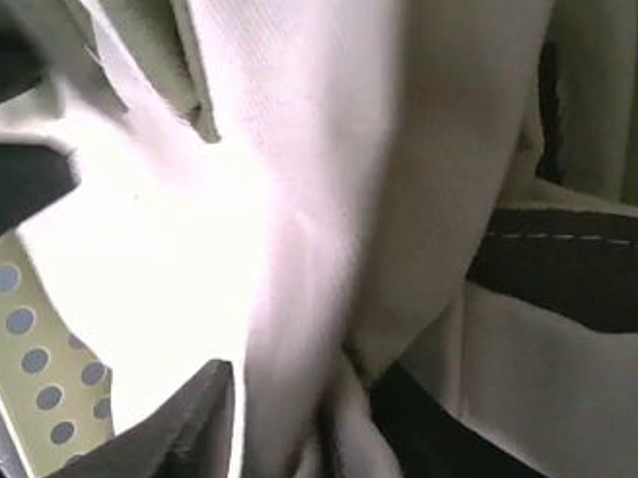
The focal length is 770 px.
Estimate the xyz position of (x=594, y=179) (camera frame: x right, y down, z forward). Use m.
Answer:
(0.045, -0.010, 0.126)

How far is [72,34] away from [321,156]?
0.075 metres

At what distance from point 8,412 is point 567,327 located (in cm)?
18.5

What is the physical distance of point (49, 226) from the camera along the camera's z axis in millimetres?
197

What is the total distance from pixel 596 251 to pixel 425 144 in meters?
0.033

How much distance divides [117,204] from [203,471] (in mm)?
78

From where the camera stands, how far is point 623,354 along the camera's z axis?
0.110m

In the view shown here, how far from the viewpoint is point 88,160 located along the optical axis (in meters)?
0.170

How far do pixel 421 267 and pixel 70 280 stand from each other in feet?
0.421

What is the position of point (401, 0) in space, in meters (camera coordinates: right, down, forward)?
(0.010, -0.028, 0.090)

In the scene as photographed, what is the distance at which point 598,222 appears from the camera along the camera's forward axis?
0.114 meters

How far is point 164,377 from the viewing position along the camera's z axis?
0.202 metres

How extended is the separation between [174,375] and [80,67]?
8.3 cm

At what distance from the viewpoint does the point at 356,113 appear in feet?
0.321

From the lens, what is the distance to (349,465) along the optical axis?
10.1cm

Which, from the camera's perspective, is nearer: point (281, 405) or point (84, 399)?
point (281, 405)

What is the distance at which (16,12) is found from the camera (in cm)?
15.1

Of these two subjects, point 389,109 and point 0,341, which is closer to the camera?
point 389,109

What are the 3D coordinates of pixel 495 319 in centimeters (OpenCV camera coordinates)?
(2.8, 1.3, 11.9)

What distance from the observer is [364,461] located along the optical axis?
9.8cm

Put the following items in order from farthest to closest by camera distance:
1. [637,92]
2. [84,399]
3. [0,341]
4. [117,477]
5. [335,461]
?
[84,399] > [0,341] > [637,92] > [335,461] > [117,477]

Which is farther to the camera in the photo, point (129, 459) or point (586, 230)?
point (586, 230)

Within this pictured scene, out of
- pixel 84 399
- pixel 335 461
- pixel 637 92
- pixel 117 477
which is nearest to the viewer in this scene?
pixel 117 477
